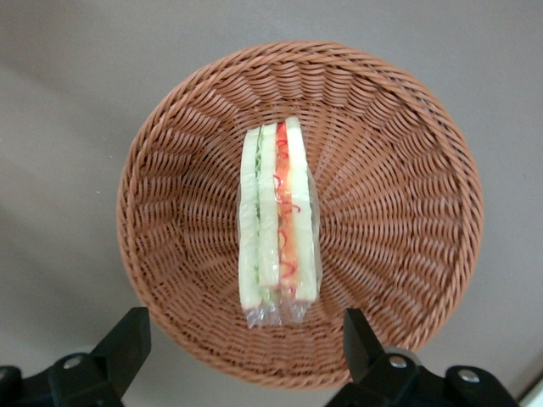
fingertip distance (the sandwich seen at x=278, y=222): 0.071 m.
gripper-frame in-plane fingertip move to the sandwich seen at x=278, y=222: 0.016 m right / 0.033 m up.
